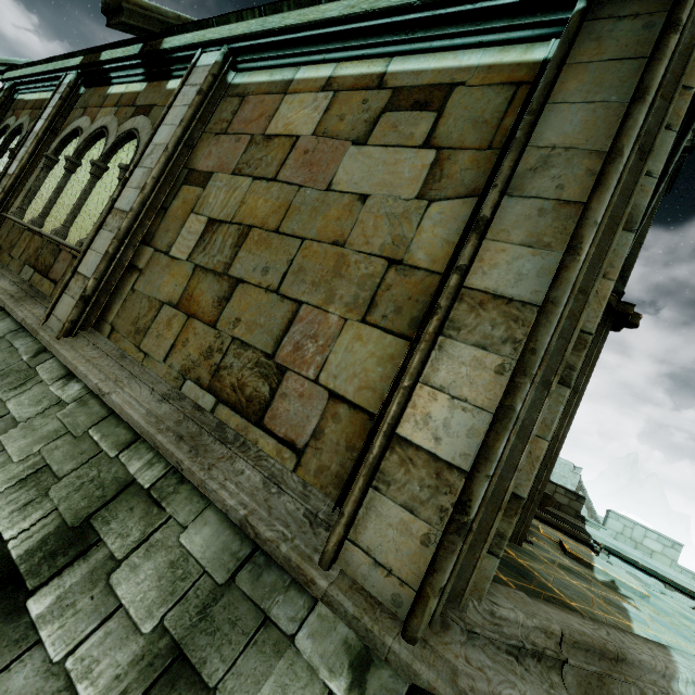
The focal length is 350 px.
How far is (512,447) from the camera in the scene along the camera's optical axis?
5.80ft

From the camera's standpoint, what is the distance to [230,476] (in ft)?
7.53

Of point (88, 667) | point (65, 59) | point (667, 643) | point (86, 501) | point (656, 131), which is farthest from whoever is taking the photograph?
point (65, 59)

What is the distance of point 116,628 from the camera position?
5.59ft

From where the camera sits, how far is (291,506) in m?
2.14

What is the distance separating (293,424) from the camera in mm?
2389

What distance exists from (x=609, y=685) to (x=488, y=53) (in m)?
4.09

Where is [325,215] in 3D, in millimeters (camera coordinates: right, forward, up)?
(-182, 2846, 1080)

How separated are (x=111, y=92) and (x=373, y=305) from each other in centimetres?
655

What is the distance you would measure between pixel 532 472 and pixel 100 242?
4.78 m

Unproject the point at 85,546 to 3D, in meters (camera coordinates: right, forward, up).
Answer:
(-1.53, 2.03, -1.16)

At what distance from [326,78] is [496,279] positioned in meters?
2.86

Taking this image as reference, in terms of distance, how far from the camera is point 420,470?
1.80 metres

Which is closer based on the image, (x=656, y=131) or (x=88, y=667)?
(x=88, y=667)

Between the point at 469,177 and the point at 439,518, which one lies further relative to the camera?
the point at 469,177

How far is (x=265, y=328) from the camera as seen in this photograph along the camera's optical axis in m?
2.76

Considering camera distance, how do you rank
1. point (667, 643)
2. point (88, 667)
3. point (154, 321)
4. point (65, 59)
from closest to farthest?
point (88, 667)
point (154, 321)
point (667, 643)
point (65, 59)

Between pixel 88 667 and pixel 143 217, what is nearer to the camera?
pixel 88 667

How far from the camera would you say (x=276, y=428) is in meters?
2.44

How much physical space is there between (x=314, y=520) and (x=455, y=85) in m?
3.27

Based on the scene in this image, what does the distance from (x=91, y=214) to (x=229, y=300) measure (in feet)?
12.7

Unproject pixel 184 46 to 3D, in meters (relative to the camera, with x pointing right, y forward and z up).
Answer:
(-2.10, 4.46, 3.87)

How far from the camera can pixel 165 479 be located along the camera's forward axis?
230cm
